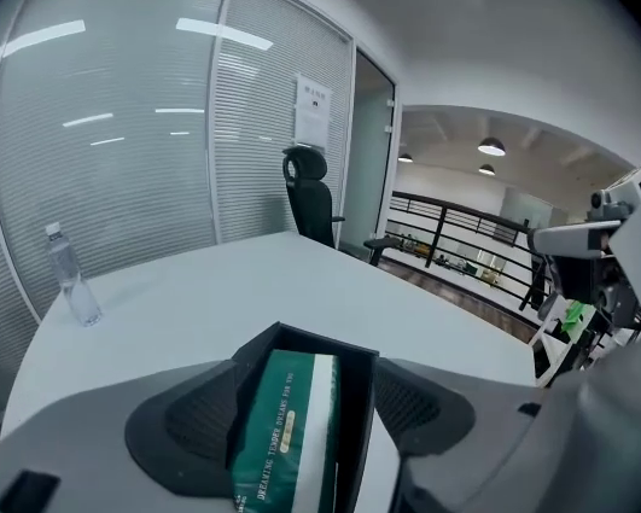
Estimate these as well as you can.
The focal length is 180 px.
The tissue pack at [283, 444] appears at a camera distance of 3.5 inches.
From the viewpoint of this photo, the holder at [314, 344] is 7.6 inches away.
For the surface at [186, 132] versus the surface at [310, 314], the deeper object is the surface at [186, 132].
The surface at [264, 240] is more remote from the camera than the surface at [327, 394] by 24.5 inches.
The surface at [452, 149] is at a depth of 92.9 inches.
The vector from the holder at [314, 344] to the tissue pack at [283, 444] has a length of 4.4 inches.
Along the camera's viewing axis, the surface at [412, 211] is 96.9 inches out.
Measured from the camera, the surface at [312, 361] is 6.4 inches away.
